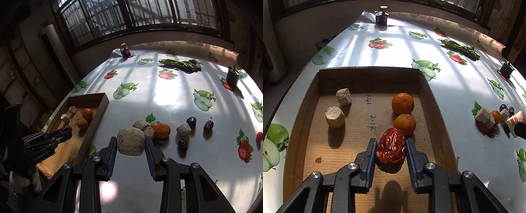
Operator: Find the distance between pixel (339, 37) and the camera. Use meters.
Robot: 0.340 meters
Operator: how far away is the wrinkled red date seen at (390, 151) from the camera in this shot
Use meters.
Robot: 0.100 meters
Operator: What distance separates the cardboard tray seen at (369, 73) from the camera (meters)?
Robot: 0.226 meters
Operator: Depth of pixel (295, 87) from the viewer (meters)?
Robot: 0.191 meters
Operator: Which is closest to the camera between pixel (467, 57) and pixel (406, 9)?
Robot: Pixel (467, 57)
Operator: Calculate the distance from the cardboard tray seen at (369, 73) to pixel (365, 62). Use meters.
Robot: 0.089 meters
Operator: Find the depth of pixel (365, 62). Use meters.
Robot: 0.295 meters
